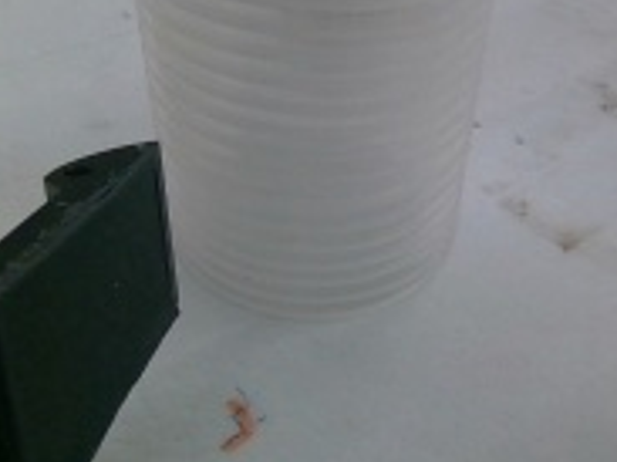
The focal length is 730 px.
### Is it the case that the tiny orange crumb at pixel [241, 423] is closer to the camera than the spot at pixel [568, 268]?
Yep

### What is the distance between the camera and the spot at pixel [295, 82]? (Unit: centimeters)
12.4 centimeters

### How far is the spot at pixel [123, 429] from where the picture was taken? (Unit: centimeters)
13.9 centimeters

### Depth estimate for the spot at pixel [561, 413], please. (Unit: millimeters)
140 millimeters

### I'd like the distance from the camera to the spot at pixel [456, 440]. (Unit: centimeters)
13.6 centimeters

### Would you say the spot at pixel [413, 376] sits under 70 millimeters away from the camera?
Nope

